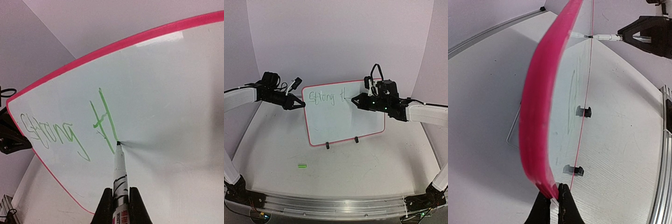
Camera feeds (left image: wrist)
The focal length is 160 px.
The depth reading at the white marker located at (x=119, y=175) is eleven centimetres.
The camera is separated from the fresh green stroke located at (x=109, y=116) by fourteen centimetres.
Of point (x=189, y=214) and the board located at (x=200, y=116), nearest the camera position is the board located at (x=200, y=116).
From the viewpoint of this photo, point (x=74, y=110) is fifteen centimetres away.
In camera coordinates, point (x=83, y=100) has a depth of fourteen centimetres.
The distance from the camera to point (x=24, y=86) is sixty-three centimetres.
